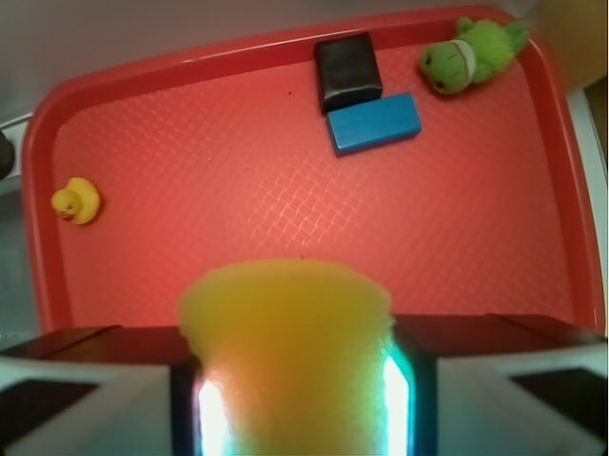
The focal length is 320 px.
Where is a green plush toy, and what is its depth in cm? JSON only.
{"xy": [485, 47], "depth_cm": 19.9}
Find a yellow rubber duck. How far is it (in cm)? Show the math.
Location: (74, 203)
Edge pixels: (61, 217), (94, 187)
Apparent size = √((94 - 61)² + (217 - 187)²) = 45 px
Real size ≈ 3.1 cm
Depth = focal length · real size / apparent size = 320 · 3.1 / 45 = 22.0 cm
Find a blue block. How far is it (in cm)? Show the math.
Location: (371, 123)
Edge pixels: (331, 135), (417, 112)
Apparent size = √((417 - 331)² + (135 - 112)²) = 89 px
Real size ≈ 6.3 cm
Depth = focal length · real size / apparent size = 320 · 6.3 / 89 = 22.7 cm
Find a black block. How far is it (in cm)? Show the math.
Location: (347, 70)
Edge pixels: (340, 39), (353, 105)
Apparent size = √((353 - 340)² + (105 - 39)²) = 67 px
Real size ≈ 4.7 cm
Depth = focal length · real size / apparent size = 320 · 4.7 / 67 = 22.4 cm
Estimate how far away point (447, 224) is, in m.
0.226
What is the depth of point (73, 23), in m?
0.182
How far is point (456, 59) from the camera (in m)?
0.201
